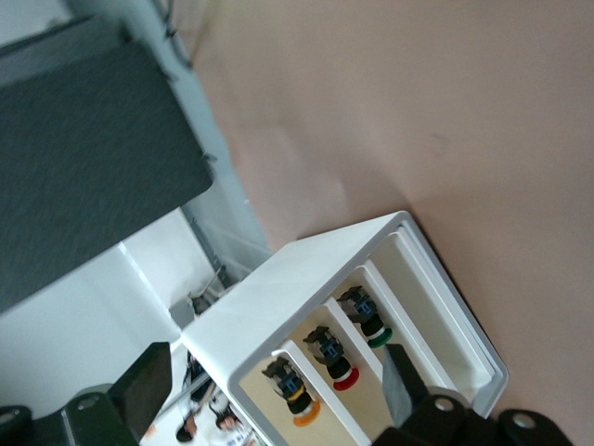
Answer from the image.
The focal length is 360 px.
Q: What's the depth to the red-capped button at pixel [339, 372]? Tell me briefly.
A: Somewhere near 45.3 centimetres.
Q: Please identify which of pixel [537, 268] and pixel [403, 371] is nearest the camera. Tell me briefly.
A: Pixel [403, 371].
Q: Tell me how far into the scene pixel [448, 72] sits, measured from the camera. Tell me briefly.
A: 32.0 centimetres or so.
